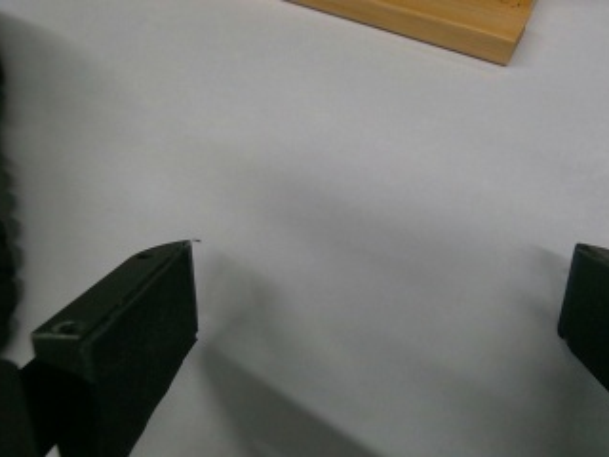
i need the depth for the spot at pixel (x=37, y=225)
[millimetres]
140 mm.
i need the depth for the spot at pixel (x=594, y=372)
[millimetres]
77 mm.
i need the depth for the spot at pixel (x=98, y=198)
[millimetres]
142 mm.
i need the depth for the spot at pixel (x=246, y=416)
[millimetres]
104 mm.
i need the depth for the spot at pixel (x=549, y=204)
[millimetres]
119 mm.
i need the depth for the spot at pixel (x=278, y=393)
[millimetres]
105 mm.
